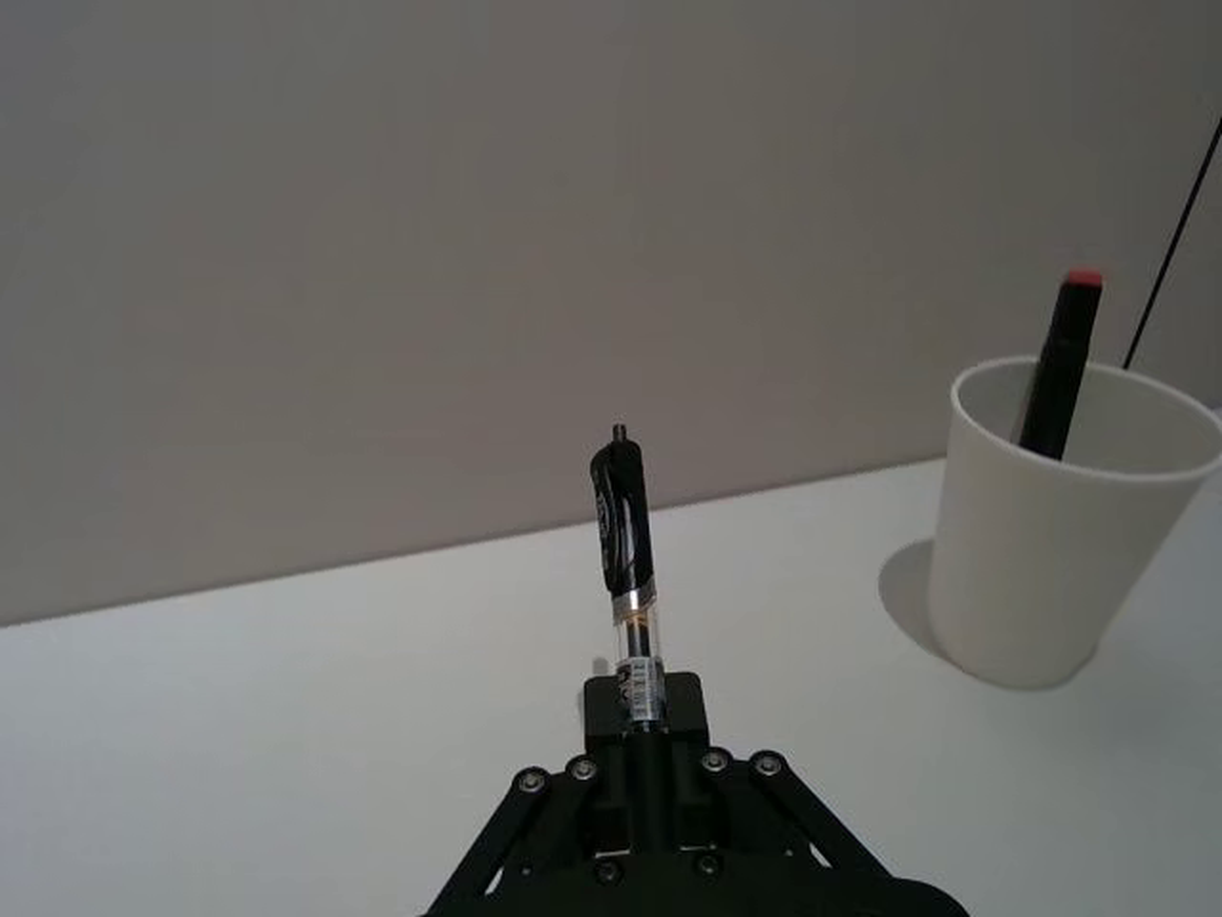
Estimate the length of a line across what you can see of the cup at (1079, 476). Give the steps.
Physical size ≈ 12.5 cm
Endpoints: (1056, 682), (1093, 363)
Size in pixels = √((1093 - 1056)² + (682 - 363)²) = 321 px
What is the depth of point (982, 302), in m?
0.397
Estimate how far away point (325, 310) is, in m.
0.303
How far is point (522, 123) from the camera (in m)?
0.291
